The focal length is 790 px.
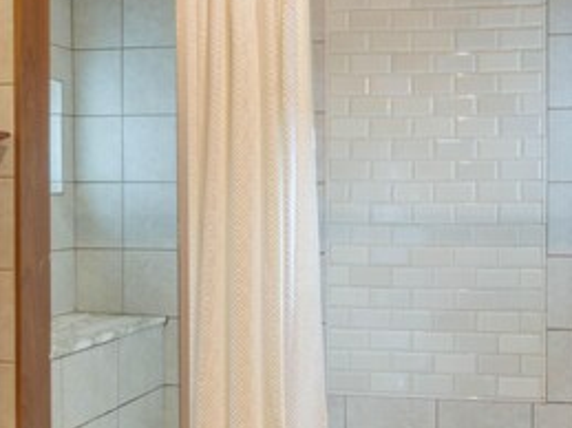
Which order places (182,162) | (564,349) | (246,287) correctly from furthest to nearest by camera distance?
(564,349) > (246,287) > (182,162)

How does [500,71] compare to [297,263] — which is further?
[500,71]

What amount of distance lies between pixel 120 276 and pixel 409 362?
1.39 m

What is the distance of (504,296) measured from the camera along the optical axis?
2894 mm

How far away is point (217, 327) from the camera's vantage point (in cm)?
226

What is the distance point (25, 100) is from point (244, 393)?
977mm

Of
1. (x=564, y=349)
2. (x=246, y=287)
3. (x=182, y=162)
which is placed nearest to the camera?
(x=182, y=162)

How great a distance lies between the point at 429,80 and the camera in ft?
9.70

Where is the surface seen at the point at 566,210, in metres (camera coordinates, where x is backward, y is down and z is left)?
(-2.82, -0.01, -1.04)

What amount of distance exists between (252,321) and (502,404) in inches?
48.2

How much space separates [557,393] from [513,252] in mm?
562

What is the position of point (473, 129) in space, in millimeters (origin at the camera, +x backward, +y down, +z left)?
(-2907, -322, -712)

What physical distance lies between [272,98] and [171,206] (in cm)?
48

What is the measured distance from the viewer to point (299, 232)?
7.46 feet

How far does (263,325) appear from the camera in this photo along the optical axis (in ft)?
7.42

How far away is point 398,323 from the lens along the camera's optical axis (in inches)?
120

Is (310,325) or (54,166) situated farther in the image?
(310,325)

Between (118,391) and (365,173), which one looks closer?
(118,391)

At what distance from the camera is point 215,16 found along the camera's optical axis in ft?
7.51

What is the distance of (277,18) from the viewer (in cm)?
226

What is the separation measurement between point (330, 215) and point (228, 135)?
3.07 ft

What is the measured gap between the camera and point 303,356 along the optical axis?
2.27 m

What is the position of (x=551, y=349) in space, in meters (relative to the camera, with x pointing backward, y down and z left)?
(-2.86, 0.51, -1.00)
